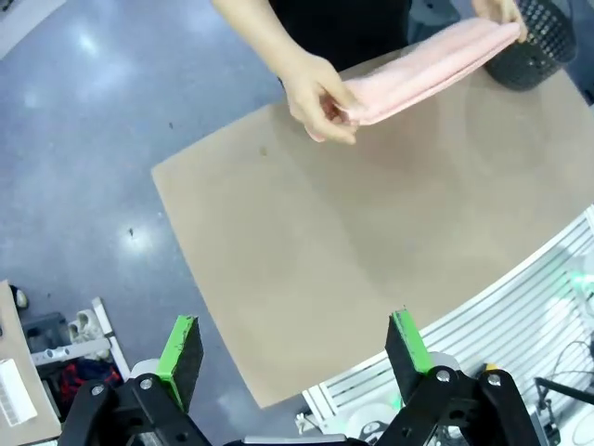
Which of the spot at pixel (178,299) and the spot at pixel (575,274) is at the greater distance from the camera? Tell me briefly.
The spot at pixel (178,299).
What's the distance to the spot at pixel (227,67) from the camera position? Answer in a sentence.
It's roughly 1.77m from the lens.
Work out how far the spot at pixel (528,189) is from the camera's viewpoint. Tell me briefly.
Roughly 0.67m.
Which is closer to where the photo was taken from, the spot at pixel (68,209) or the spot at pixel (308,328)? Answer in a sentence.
The spot at pixel (308,328) is closer to the camera.
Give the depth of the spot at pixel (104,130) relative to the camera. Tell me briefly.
Somewhere near 1.77m.
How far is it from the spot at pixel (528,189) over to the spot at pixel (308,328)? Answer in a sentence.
I get 0.61m.
